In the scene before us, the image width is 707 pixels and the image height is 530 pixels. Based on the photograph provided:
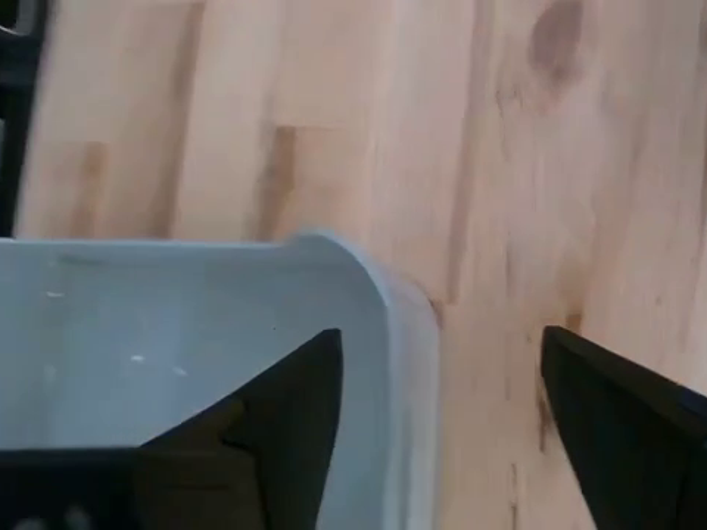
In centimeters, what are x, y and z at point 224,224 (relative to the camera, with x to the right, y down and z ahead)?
(-5.5, -1.8, 21.3)

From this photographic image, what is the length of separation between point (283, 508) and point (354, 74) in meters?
0.17

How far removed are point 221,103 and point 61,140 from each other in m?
0.10

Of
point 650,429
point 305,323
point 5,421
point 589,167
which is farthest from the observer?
point 5,421

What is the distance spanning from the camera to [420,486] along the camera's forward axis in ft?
0.55

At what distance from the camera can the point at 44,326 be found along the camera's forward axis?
22.0cm

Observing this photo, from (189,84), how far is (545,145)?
6.29 inches

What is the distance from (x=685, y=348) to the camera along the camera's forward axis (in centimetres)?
14.3

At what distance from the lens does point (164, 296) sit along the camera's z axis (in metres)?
0.20

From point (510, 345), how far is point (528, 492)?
0.167 feet

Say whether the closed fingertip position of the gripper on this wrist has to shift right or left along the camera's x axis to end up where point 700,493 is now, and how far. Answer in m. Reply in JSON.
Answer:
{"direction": "right", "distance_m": 0.020}

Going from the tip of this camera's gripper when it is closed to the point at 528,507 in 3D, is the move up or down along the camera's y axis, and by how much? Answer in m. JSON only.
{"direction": "down", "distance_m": 0.066}

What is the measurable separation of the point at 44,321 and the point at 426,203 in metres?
0.17

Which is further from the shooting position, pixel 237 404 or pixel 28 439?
pixel 28 439

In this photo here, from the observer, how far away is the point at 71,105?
251 mm

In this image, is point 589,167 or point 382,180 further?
point 382,180

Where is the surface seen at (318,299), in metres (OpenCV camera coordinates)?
(-0.012, 0.013, 0.180)

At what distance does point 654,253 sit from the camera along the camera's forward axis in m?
0.15

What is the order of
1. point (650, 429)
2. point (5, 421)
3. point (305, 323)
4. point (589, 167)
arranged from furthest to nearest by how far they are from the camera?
point (5, 421)
point (305, 323)
point (589, 167)
point (650, 429)

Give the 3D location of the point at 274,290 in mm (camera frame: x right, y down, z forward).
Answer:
(-29, 10, 186)

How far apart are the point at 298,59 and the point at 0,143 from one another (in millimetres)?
168

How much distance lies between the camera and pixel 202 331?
19.7 cm

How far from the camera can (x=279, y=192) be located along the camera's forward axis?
0.668 ft

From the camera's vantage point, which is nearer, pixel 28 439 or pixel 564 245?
pixel 564 245

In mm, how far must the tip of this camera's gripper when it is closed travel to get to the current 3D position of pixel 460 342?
67

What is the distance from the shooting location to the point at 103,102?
24.3 cm

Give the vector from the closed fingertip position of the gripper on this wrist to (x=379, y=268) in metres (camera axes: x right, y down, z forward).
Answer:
(-0.012, -0.017, 0.069)
